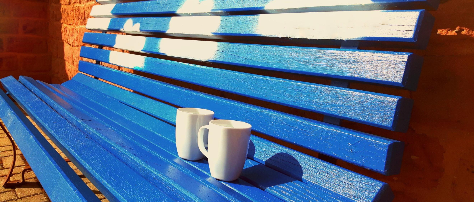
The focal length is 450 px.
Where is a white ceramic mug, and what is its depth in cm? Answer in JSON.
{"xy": [225, 147], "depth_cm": 80.8}
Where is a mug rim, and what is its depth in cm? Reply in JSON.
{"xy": [233, 121], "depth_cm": 88.4}
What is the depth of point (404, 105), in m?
0.760
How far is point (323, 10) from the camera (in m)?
0.924
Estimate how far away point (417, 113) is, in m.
0.963
